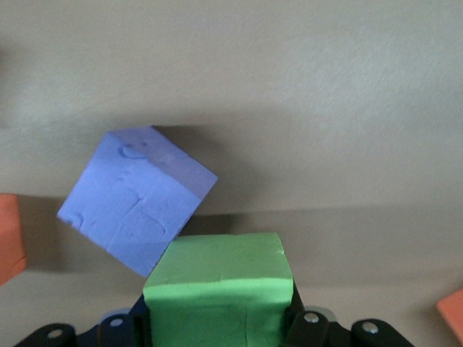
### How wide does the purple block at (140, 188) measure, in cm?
6.0 centimeters

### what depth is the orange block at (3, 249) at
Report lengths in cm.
22.6 centimeters

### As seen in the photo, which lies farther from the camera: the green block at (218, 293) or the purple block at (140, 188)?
the purple block

